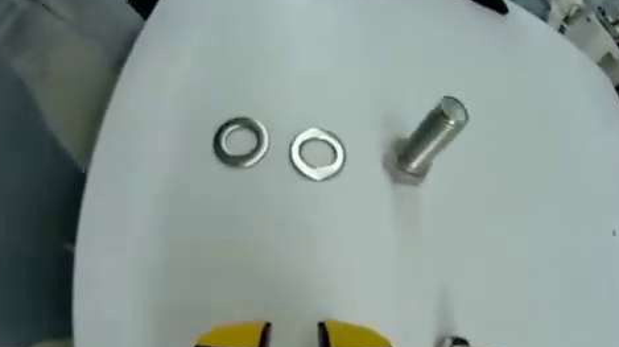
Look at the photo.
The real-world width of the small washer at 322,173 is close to 1.4in.
